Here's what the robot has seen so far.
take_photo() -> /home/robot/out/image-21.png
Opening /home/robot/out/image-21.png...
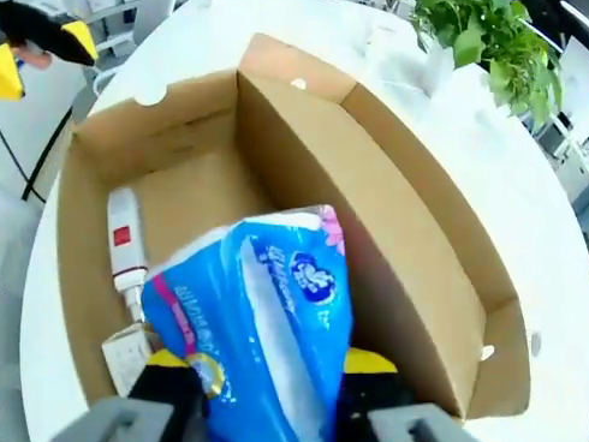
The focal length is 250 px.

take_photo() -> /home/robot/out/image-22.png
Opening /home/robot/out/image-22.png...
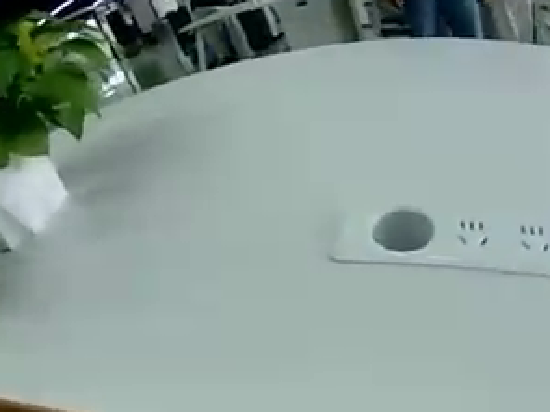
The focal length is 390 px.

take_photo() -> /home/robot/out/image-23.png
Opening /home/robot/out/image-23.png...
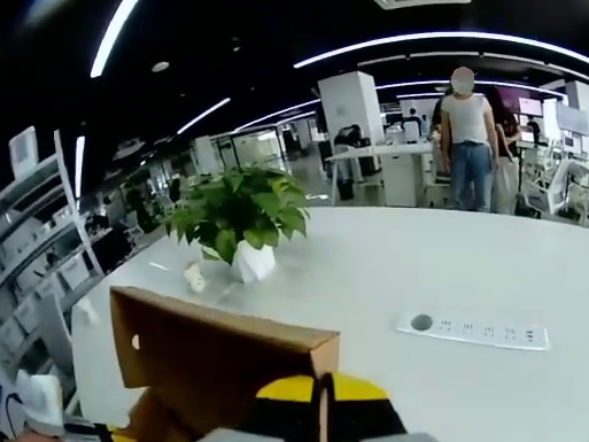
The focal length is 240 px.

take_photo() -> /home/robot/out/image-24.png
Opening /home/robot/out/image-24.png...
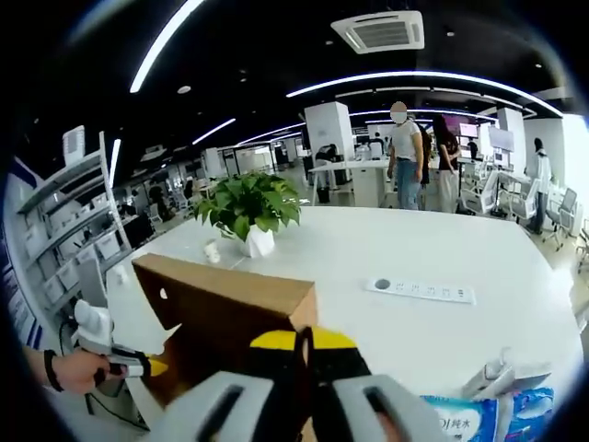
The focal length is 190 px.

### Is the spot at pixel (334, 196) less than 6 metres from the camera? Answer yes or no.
yes

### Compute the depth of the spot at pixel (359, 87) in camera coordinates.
around 3.759 metres

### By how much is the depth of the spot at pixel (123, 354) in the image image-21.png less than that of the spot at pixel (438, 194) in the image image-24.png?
2.127 metres

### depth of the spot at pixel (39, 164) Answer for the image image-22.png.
around 0.447 metres

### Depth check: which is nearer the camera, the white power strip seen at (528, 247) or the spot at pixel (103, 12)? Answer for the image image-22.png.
the white power strip seen at (528, 247)

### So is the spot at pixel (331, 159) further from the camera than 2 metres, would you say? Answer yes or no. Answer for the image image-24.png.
yes

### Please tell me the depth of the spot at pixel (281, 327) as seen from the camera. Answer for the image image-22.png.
around 0.208 metres

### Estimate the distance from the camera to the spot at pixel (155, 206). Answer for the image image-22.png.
around 0.376 metres

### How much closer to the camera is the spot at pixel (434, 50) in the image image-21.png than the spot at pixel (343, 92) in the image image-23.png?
4.529 metres

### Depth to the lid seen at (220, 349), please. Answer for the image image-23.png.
around 0.166 metres

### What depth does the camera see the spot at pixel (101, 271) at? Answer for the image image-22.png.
around 0.313 metres

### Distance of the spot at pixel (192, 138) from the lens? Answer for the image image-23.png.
around 5.542 metres

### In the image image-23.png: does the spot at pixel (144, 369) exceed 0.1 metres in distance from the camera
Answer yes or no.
yes

